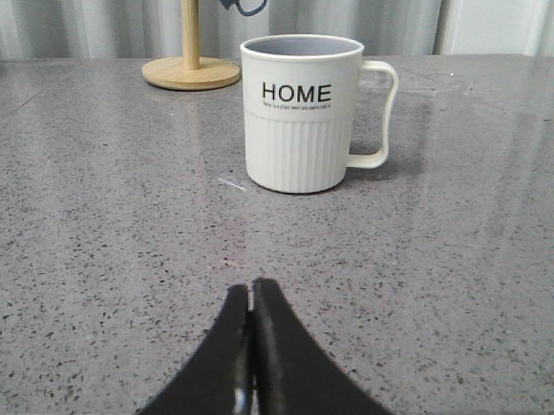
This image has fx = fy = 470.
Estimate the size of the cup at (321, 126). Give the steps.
Actual size ≈ 11.7 cm
Edges: (318, 35), (324, 189)
Size in pixels = √((324 − 318)² + (189 − 35)²) = 154 px
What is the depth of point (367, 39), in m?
0.772
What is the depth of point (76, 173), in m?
0.366
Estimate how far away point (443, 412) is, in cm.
18.1
